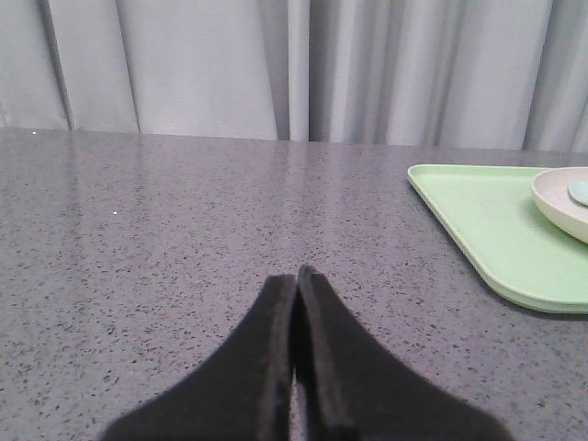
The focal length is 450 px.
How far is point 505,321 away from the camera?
26.6 centimetres

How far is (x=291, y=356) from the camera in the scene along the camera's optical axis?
0.104 meters

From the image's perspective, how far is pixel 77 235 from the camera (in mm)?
345

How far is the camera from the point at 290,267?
311 millimetres

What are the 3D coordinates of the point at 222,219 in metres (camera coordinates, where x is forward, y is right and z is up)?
(0.382, -0.061, -0.016)

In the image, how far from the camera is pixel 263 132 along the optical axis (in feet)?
2.109

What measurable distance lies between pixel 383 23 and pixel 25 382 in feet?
1.874

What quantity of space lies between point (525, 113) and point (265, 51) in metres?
0.371

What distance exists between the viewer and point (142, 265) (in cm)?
30.7

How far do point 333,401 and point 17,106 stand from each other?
0.696 metres

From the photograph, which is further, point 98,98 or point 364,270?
point 98,98

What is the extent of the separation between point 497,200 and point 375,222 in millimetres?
142

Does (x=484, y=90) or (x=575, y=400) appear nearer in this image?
(x=575, y=400)

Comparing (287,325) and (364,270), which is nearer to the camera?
(287,325)

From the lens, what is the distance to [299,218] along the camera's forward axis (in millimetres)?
391

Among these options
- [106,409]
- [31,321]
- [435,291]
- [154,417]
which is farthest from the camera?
[435,291]

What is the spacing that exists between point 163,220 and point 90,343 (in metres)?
0.151

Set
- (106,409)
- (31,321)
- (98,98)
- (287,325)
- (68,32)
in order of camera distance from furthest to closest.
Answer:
1. (98,98)
2. (68,32)
3. (31,321)
4. (106,409)
5. (287,325)

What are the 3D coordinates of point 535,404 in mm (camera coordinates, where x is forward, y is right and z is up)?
(208, 110, -94)

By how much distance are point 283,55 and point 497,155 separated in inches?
12.73

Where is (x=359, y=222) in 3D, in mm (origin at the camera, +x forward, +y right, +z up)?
(388, 56, -20)

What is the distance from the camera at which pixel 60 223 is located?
1.187 feet

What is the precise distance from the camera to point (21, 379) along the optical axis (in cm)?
20.9
